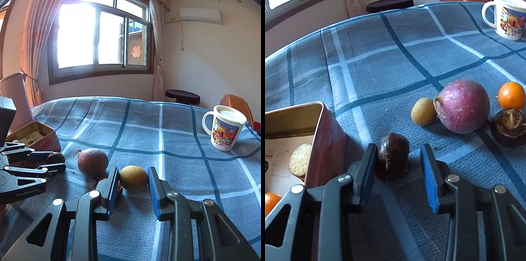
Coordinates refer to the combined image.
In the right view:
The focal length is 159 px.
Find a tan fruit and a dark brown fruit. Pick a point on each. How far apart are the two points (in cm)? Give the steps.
Tan fruit: at (423, 111), depth ≈ 14.5 cm
Dark brown fruit: at (393, 156), depth ≈ 9.7 cm
Offset across the image ≈ 3.8 cm
Depth offset = 14.5 − 9.7 = 4.8 cm
Straight-line distance = √(offset across the image² + depth offset²) = √(3.8² + 4.8²) = 6.1 cm
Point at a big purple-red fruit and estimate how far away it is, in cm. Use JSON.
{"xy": [463, 106], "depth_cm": 11.7}
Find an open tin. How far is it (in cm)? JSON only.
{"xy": [285, 110], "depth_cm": 13.5}
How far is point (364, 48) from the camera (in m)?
0.26
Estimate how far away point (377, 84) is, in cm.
21.0
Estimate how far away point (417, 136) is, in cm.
14.9
